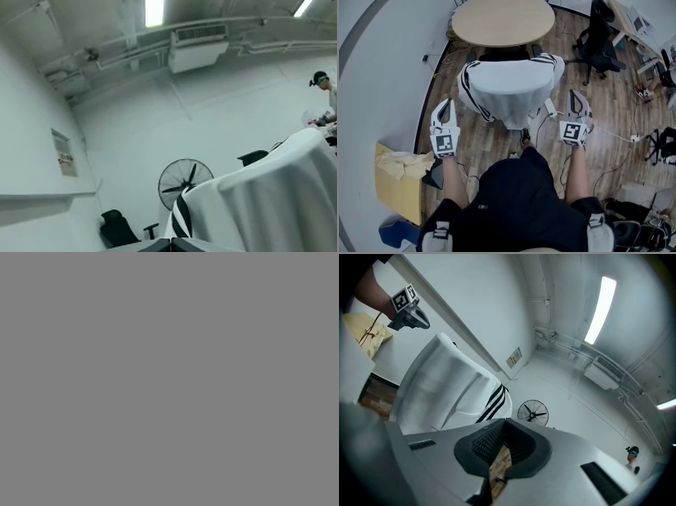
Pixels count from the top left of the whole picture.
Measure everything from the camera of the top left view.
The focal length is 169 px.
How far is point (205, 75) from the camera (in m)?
3.18
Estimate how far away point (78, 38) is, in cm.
185.5
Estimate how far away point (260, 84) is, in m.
3.32
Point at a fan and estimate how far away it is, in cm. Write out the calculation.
Location: (184, 180)
Opposite edges: (159, 194), (202, 162)
Apparent size = sqrt((202 - 159)^2 + (194 - 162)^2) = 54 px
Physical size ≈ 76.6 cm
Depth = focal length * physical size / apparent size = 169 * 76.6 / 54 = 239.7 cm
